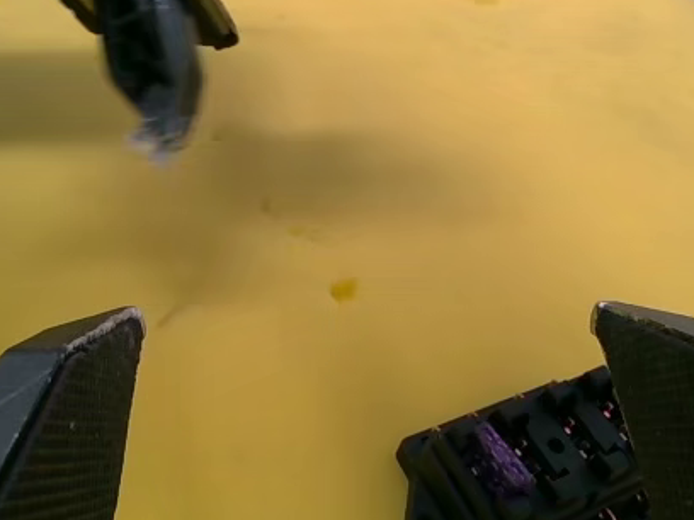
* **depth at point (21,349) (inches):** 3.1
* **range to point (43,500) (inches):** 2.5
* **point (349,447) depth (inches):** 8.1
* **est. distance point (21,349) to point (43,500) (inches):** 0.8
